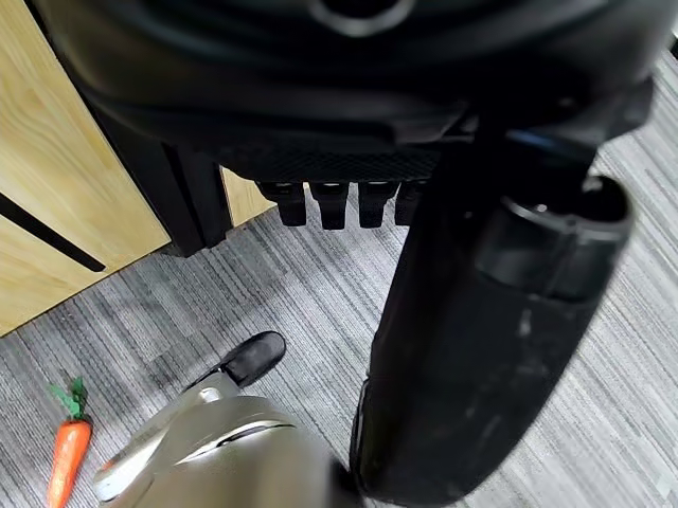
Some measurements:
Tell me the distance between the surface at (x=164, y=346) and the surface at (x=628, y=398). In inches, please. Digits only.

40.8

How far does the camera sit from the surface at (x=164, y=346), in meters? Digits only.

0.583

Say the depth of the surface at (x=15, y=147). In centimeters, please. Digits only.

24.5

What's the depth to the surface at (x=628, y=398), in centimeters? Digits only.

77.7

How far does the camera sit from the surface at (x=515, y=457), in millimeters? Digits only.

664

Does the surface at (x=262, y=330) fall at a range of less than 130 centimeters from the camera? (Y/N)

Y

